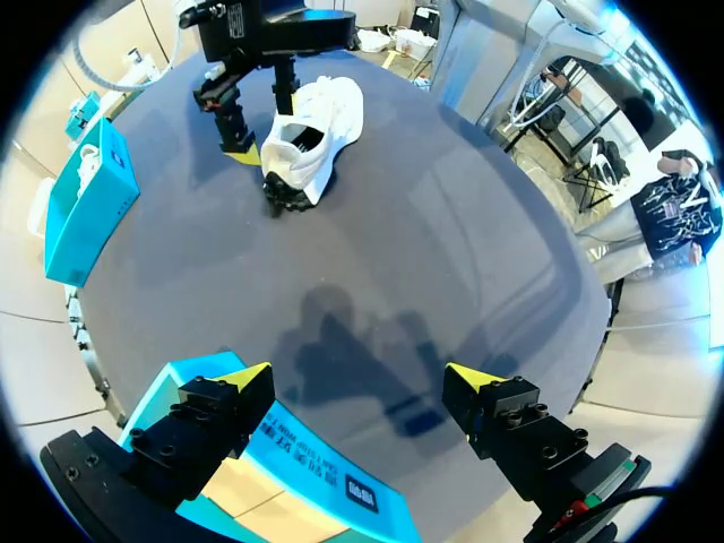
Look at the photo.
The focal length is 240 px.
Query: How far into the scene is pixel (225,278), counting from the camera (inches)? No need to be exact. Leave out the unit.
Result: 12
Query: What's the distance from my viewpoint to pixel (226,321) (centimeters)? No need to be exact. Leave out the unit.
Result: 30
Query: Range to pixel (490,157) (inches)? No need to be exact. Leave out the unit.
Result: 16
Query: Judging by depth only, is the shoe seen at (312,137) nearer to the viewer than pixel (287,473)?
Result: no
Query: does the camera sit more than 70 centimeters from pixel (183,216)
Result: no
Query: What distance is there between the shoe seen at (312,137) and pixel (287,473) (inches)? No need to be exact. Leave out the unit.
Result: 16
